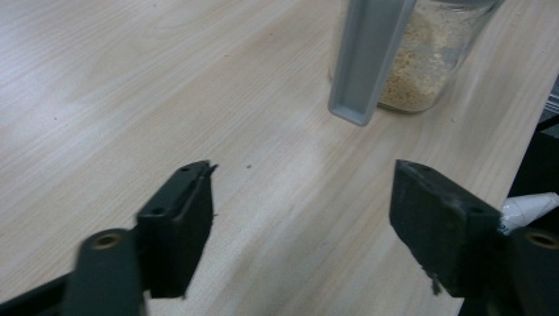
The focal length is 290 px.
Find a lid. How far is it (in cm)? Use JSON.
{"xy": [369, 59], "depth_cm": 11.9}
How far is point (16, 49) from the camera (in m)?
0.215
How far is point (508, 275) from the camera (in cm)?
5.9
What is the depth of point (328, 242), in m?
0.134
